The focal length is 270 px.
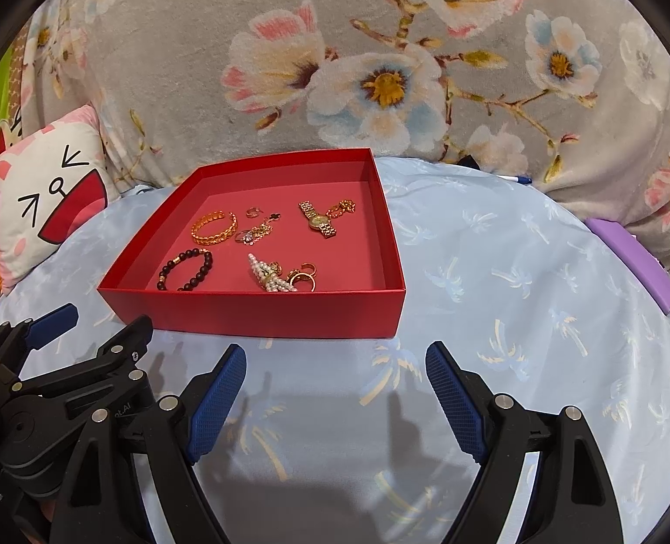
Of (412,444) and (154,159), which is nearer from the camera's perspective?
(412,444)

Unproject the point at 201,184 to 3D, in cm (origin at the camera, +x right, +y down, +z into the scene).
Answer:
(-19.1, -12.7, 33.8)

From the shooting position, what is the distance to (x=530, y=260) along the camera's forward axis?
246 mm

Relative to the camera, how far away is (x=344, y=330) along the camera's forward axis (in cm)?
17.4

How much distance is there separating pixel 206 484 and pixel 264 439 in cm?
4.6

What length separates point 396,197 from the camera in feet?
1.054

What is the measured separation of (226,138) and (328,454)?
19.63 inches

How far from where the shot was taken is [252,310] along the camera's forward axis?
6.36 inches

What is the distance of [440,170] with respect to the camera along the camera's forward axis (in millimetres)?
391

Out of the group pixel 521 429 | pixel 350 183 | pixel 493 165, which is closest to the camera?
pixel 521 429

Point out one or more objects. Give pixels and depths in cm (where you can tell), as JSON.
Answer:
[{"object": "red tray", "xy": [265, 315], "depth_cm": 16.5}, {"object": "gold cuff bracelet", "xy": [214, 228]}, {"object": "pen", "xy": [514, 178]}, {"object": "cat-face pillow", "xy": [43, 198]}, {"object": "gold watch", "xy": [318, 220], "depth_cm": 27.7}, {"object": "pearl bracelet", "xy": [270, 275]}]

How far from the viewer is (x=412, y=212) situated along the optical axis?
30.5 cm

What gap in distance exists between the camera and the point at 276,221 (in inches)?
11.49

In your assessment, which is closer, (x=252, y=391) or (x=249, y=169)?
(x=252, y=391)

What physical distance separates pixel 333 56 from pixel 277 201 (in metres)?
0.242

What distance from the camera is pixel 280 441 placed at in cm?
12.6

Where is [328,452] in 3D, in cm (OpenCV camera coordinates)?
(-0.4, 9.7, 12.1)

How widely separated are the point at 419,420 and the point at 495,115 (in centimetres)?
44.9
